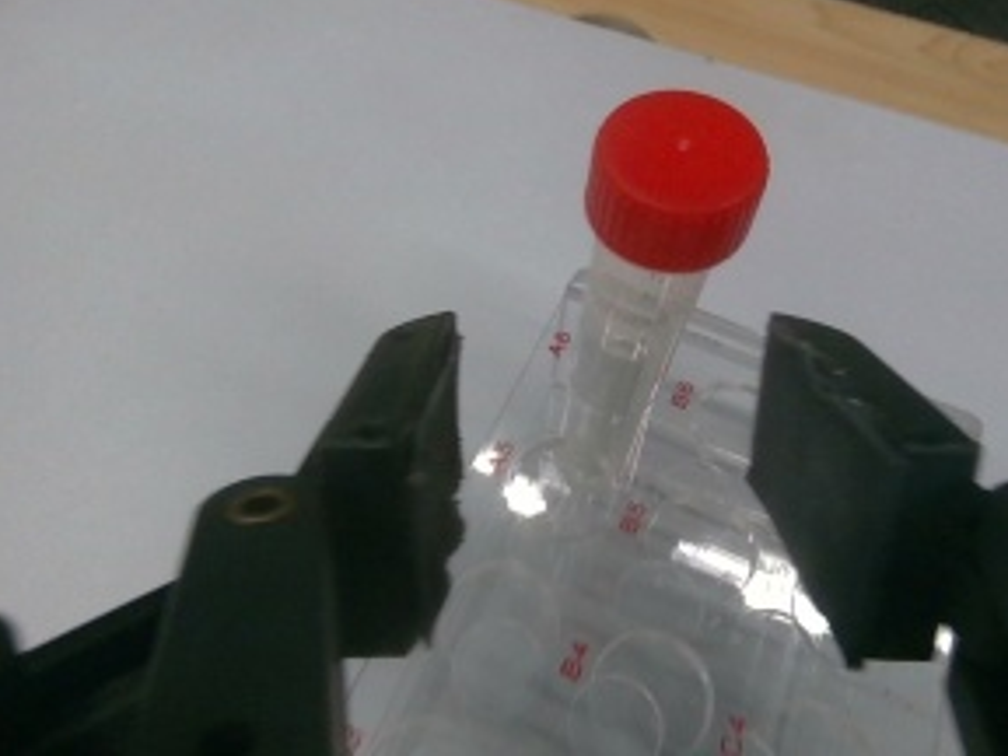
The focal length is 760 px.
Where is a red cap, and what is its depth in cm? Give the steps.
Position in the image: (677, 180)
Edges: (659, 267), (694, 95)
Size in pixels = sqrt((694 - 659)^2 + (267 - 95)^2) = 176 px
Real size ≈ 2.1 cm
Distance from the camera = focal length * real size / size in pixels = 760 * 2.1 / 176 = 9.1 cm
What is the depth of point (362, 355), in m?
0.218
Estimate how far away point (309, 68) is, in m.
0.285
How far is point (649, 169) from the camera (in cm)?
8.7
